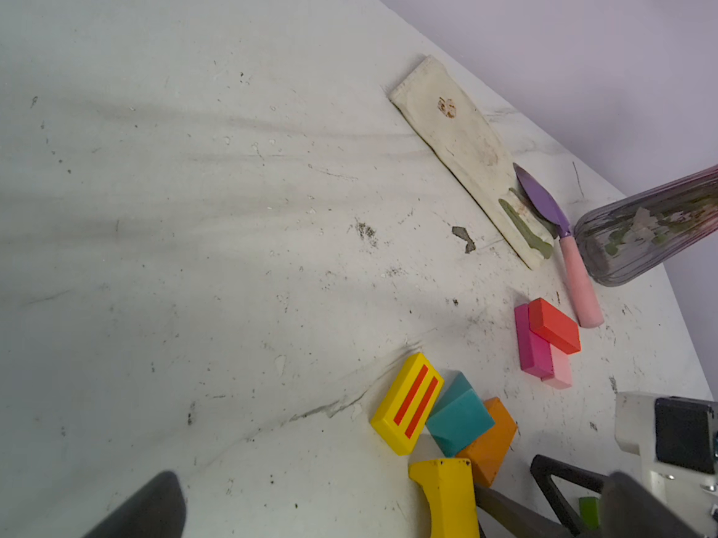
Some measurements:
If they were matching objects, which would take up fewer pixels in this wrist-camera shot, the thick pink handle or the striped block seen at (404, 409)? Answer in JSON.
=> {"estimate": "the thick pink handle"}
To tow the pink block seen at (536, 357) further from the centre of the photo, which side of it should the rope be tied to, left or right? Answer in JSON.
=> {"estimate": "right"}
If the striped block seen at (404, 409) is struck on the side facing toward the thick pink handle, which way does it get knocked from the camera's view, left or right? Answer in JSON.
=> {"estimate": "left"}
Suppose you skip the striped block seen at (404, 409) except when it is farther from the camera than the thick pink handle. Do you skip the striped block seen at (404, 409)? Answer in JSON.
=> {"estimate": "yes"}
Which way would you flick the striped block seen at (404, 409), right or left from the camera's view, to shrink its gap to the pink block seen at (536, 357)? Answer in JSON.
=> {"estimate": "right"}
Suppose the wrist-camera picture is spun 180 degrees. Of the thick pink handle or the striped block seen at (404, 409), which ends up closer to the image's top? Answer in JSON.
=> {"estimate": "the striped block"}
